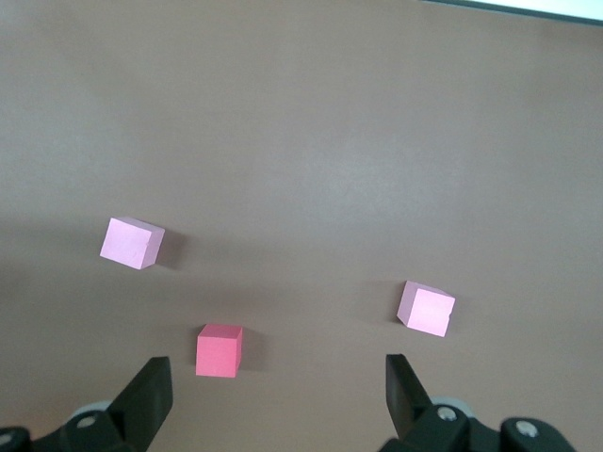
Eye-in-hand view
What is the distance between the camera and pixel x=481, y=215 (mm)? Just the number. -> 597
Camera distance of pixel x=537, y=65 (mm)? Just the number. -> 584
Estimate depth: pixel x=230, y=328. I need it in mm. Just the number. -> 588
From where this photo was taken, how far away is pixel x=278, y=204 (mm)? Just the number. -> 591
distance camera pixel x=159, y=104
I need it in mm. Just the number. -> 579
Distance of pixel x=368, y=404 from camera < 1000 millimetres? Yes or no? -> Yes.
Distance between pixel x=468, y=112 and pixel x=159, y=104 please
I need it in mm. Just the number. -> 498
